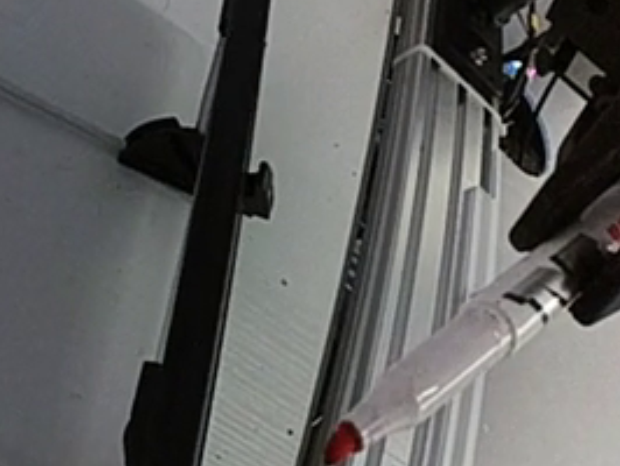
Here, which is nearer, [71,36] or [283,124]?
[71,36]

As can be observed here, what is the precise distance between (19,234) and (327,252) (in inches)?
6.79

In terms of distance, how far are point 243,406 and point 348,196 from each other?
0.149m

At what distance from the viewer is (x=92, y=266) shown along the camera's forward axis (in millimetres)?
313

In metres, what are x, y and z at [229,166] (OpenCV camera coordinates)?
(-0.010, -0.008, 0.100)

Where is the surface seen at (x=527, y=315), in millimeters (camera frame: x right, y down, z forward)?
(31, 12, 110)

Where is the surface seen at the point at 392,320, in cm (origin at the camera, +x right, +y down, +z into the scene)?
(4.4, 4.6, 41.8)

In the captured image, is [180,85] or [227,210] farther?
[180,85]

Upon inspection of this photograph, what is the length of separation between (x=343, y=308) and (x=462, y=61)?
9.38 inches

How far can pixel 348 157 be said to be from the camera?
0.459 m

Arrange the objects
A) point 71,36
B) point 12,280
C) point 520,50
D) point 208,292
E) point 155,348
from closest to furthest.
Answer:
1. point 208,292
2. point 12,280
3. point 155,348
4. point 71,36
5. point 520,50

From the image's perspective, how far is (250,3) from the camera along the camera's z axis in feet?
0.389

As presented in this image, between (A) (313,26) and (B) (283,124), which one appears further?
(A) (313,26)

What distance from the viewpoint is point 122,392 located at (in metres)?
0.304

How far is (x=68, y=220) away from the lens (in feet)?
1.026

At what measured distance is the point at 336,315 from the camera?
0.409 meters

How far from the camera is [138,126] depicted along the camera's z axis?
34.8cm

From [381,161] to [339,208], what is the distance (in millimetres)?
61

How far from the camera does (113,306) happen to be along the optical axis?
0.315 m

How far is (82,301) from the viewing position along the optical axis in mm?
305

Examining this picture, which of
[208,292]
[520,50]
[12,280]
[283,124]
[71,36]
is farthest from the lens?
[520,50]

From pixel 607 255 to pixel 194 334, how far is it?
0.068 metres

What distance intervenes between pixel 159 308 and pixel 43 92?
4.21 inches
